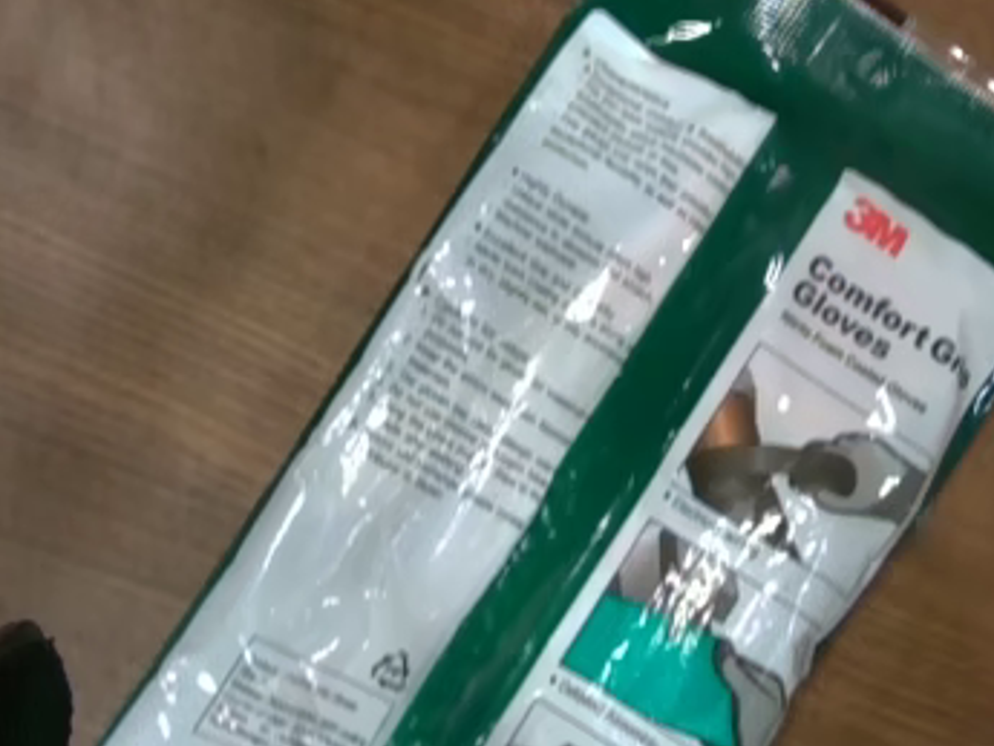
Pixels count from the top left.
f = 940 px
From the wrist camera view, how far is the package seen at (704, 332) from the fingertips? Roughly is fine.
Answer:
about 13 centimetres
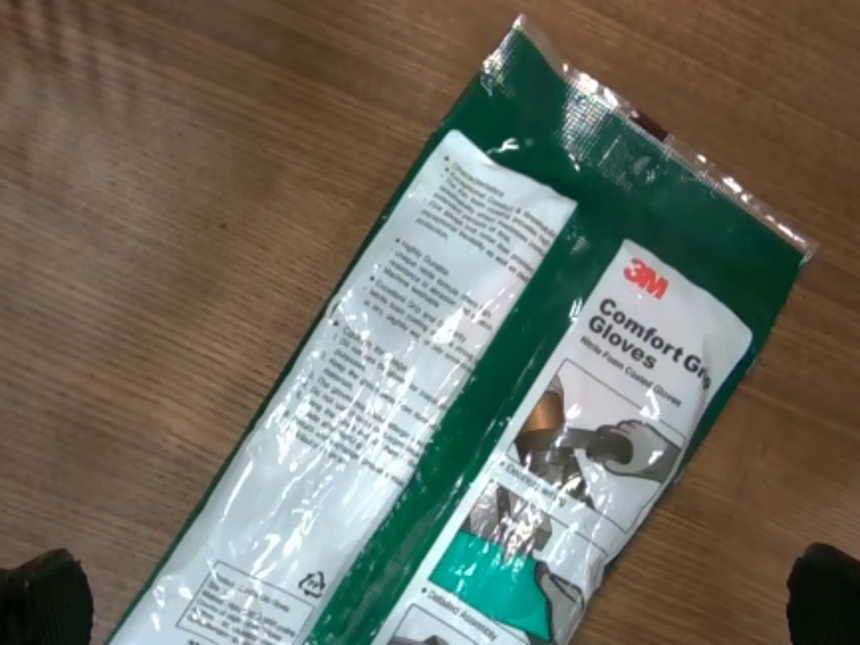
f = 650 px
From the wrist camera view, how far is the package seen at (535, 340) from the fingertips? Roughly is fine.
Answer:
about 14 centimetres
